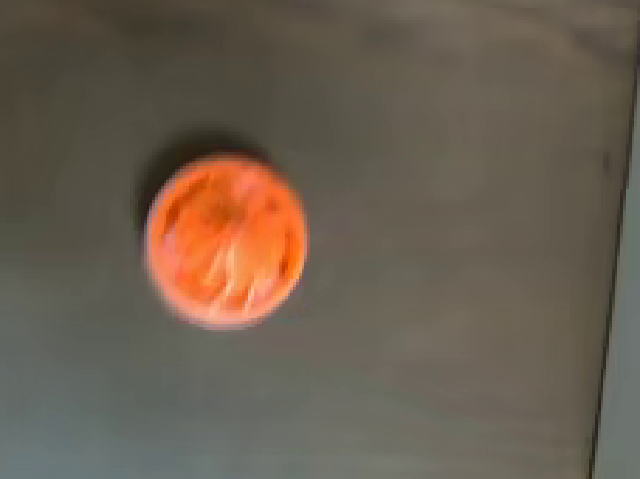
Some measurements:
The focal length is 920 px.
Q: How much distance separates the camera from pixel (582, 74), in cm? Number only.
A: 36.1
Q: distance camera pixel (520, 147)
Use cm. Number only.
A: 35.1
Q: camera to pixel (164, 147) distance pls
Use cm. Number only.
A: 31.3
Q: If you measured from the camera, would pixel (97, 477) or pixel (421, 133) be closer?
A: pixel (97, 477)
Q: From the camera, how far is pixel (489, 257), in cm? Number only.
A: 34.3
